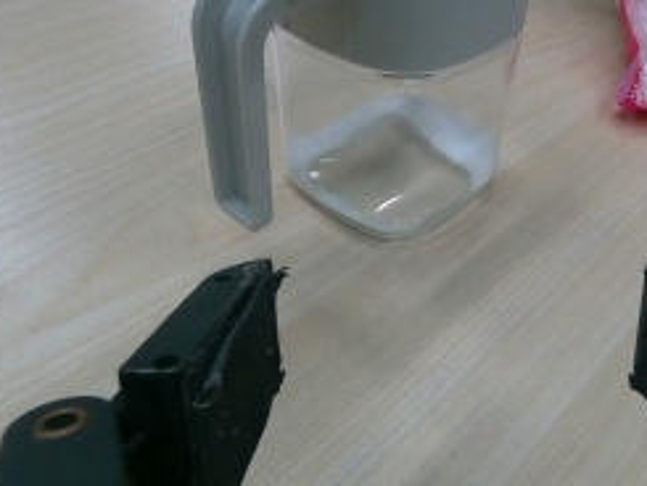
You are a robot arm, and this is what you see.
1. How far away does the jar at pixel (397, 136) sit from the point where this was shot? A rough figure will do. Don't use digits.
Eighteen centimetres.
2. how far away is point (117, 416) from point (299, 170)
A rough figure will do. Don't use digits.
Fifteen centimetres.
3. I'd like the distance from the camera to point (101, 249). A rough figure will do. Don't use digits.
Twenty-one centimetres.
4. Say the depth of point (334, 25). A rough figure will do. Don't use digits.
Sixteen centimetres.
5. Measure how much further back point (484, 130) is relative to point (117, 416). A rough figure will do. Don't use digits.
Twelve centimetres.
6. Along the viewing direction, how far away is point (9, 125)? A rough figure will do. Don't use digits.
Twenty-seven centimetres.
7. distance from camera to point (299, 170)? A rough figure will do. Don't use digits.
Twenty-two centimetres.
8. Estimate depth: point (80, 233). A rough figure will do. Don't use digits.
Twenty-two centimetres.
